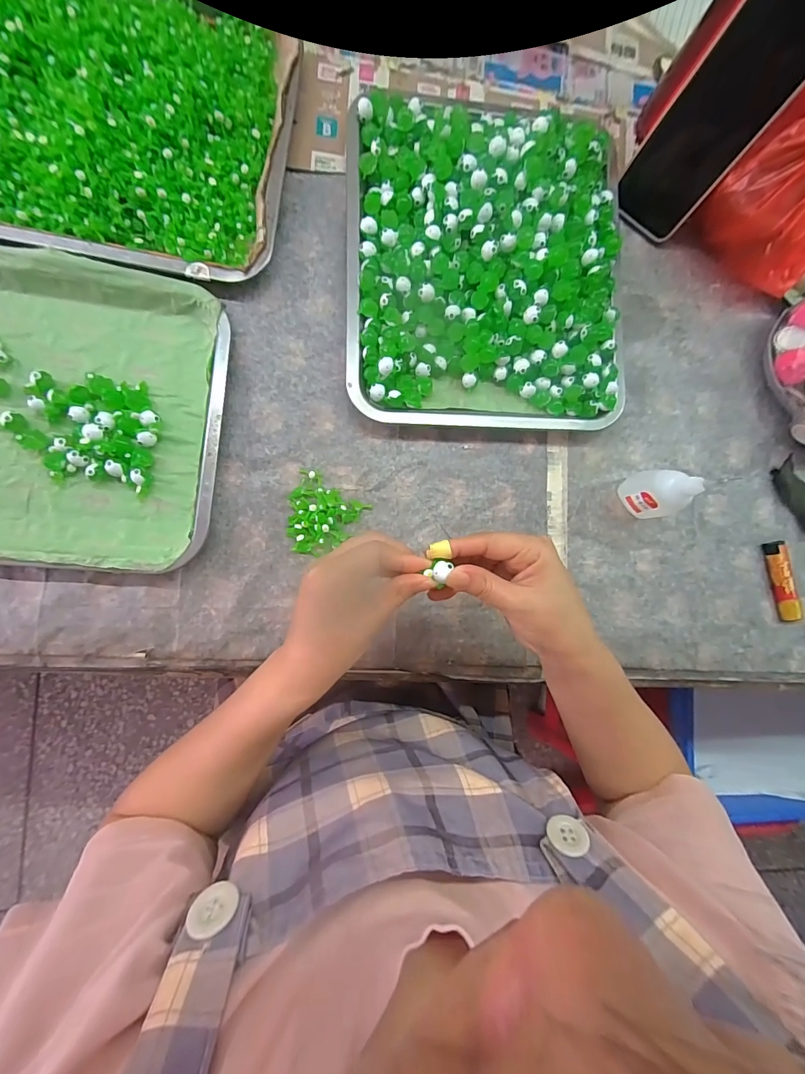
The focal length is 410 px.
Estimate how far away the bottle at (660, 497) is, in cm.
36.3
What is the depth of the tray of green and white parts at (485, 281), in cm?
36.8
